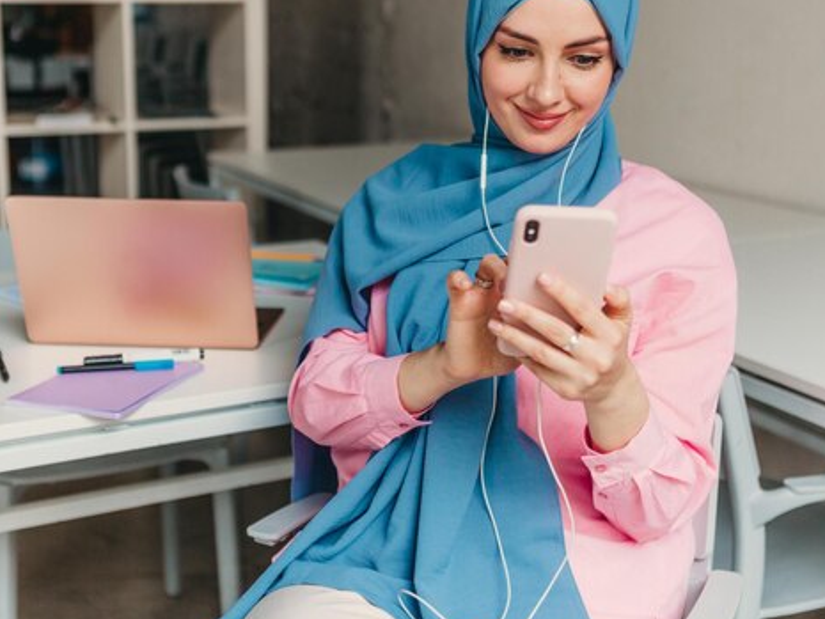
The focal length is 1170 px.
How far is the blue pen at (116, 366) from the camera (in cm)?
162.4
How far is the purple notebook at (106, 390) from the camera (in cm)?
152.7
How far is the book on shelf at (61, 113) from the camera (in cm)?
379.7
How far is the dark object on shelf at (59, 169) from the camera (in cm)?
415.2
